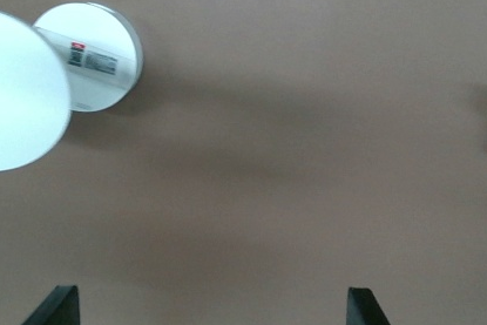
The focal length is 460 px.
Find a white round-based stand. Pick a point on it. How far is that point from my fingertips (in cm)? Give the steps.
Where the fingertips would meet: at (214, 297), depth ≈ 16.4 cm
White round-based stand: at (96, 43), depth ≈ 48.7 cm
Forward = object depth − fingertip depth = 48.7 − 16.4 = 32.3 cm
Right of the fingertips ≈ -14.7 cm
Down from the fingertips ≈ -15.0 cm
Distance = √(forward² + right² + down²) = √(32.3² + (-14.7)² + (-15.0)²) = 38.5 cm
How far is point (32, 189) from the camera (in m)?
0.562
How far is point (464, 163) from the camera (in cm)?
56.9
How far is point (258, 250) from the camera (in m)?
0.594
